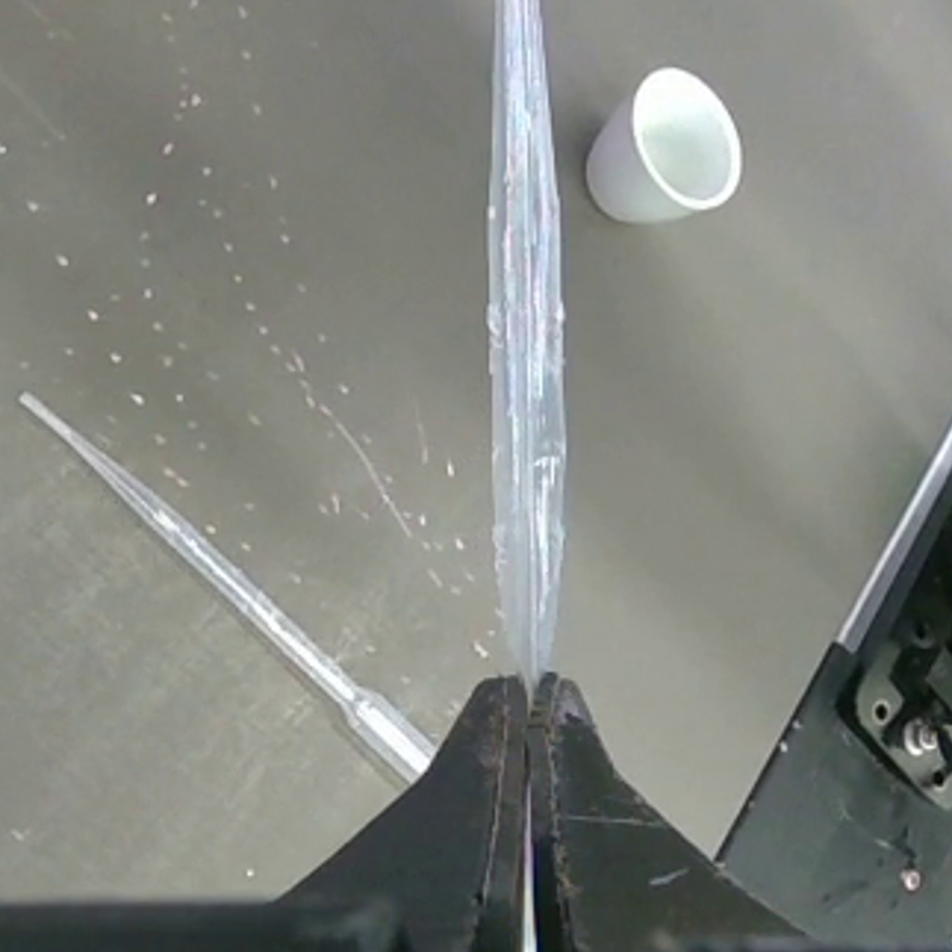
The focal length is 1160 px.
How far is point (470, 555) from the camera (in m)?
0.350
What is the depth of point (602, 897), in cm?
7.8
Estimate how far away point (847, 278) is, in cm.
46.4
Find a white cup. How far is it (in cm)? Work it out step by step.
Location: (667, 154)
Endpoints: (610, 214), (721, 104)
Apparent size = sqrt((721 - 610)**2 + (214 - 104)**2) = 156 px
Physical size ~ 5.1 cm
Distance = focal length * physical size / apparent size = 1160 * 5.1 / 156 = 37.9 cm
